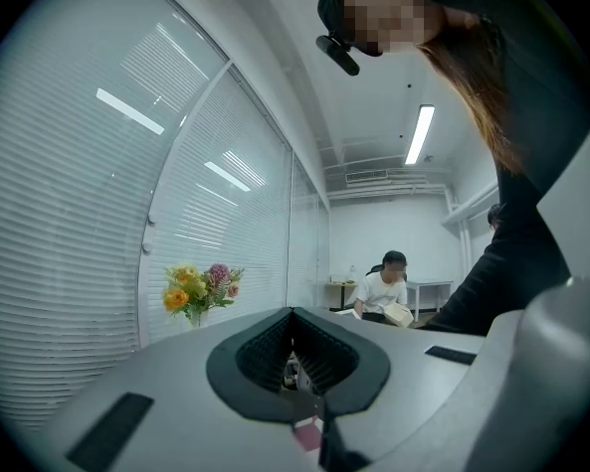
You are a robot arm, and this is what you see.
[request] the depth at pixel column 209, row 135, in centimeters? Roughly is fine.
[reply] Close to 60 cm.
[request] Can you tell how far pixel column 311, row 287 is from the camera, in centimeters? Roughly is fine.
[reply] Estimated at 202 cm.
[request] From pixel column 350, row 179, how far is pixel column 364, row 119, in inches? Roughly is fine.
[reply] About 50 in, straight-line.
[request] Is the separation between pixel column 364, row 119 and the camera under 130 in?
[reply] yes
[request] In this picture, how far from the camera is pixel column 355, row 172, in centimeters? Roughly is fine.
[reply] Around 297 cm.
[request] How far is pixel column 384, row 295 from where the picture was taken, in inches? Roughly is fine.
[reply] Around 46 in.
